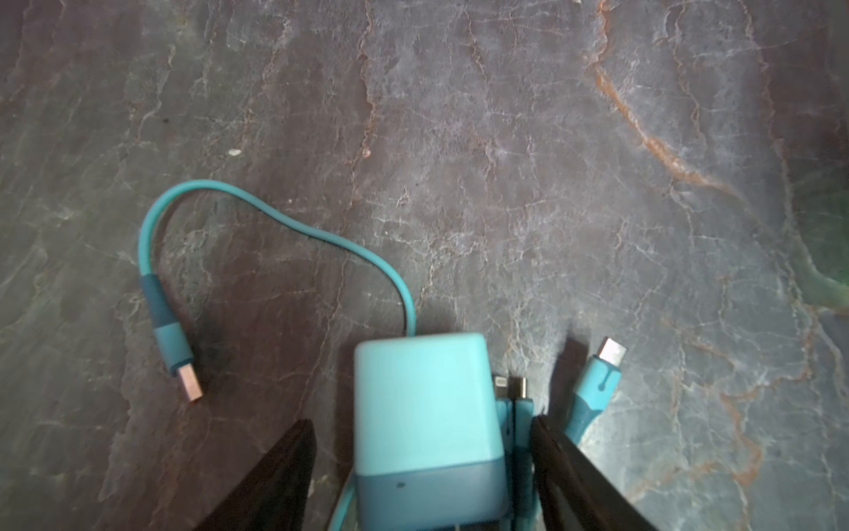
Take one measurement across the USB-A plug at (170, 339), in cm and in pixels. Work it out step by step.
True span ≈ 5.5 cm
Edges: (145, 274), (194, 400)
Apparent span = √((194 - 145)² + (400 - 274)²) = 135 px
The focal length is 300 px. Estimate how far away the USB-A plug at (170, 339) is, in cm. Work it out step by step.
Depth = focal length · true span / apparent span = 300 · 5.5 / 135 = 12.2 cm
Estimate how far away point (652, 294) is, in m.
0.117
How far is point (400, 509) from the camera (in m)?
0.079
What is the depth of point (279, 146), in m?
0.145
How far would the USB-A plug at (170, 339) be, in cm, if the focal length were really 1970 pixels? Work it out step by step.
Depth = focal length · true span / apparent span = 1970 · 5.5 / 135 = 80.3 cm
